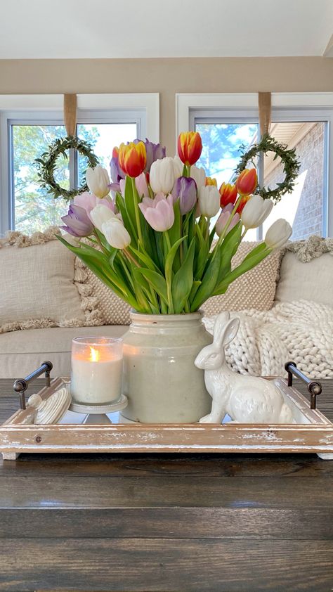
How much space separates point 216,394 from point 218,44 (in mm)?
3401

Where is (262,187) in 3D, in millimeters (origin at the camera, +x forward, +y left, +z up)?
(3590, -730, 826)

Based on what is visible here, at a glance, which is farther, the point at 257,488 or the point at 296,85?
the point at 296,85

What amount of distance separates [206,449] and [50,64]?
3.65 metres

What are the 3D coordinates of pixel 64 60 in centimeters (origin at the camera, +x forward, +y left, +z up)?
(354, 77, 177)

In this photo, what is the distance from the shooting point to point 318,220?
3.74 meters

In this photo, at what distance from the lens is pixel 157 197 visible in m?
0.63

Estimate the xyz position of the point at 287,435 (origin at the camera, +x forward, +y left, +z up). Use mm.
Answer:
(596, -153, -176)

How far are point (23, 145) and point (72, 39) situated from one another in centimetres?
87

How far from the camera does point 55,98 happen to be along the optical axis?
356 centimetres

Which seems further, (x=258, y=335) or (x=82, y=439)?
(x=258, y=335)

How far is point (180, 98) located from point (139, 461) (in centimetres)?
340

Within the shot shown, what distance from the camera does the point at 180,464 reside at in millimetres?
589

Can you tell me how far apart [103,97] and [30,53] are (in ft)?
2.04

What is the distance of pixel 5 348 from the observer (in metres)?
1.83

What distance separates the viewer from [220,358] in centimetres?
66

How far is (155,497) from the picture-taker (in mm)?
502

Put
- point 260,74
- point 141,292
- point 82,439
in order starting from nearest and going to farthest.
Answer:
point 82,439, point 141,292, point 260,74

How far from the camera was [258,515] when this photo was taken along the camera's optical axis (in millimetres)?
478

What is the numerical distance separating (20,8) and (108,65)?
70cm

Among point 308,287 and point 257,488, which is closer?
point 257,488

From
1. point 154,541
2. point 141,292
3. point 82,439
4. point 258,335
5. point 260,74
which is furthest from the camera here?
point 260,74

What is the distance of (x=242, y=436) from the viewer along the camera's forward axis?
594 millimetres
